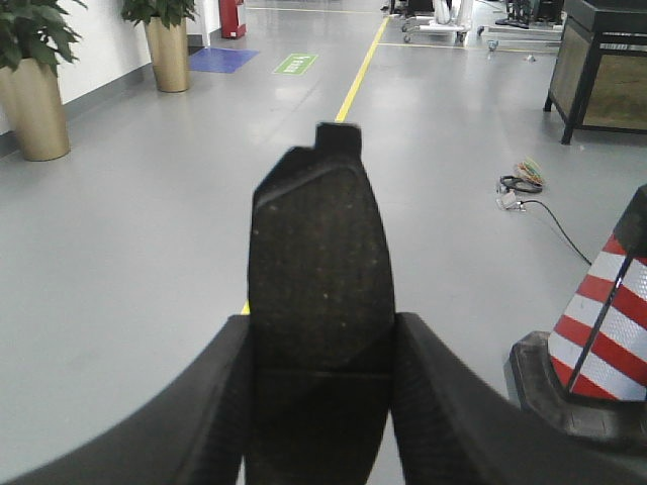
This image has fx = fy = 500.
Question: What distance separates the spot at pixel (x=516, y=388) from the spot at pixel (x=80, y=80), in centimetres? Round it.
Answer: Just about 314 centimetres.

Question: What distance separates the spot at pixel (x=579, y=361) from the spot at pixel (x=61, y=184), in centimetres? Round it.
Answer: Just about 235 centimetres.

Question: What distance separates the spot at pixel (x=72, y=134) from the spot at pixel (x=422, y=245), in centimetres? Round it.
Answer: Just about 227 centimetres.

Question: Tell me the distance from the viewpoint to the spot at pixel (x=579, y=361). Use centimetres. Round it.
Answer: Its depth is about 125 centimetres.

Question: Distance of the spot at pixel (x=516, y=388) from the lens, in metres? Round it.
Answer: Roughly 1.39 metres from the viewpoint.

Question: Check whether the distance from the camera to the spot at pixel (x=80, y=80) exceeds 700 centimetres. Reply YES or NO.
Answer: NO

